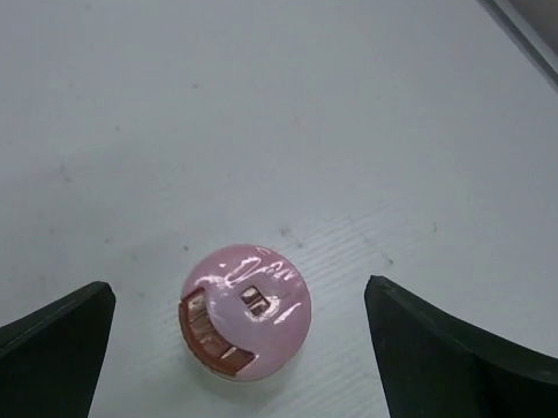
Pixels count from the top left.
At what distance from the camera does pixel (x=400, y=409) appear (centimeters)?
Around 11.5 cm.
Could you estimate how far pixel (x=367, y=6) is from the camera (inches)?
Depth: 14.2 in.
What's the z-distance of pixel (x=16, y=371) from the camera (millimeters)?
Pixel (x=16, y=371) sits about 85 mm away.
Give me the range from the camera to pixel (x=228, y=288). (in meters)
I'd say 0.156 m.
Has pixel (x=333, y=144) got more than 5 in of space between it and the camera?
yes
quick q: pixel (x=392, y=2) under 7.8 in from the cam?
no
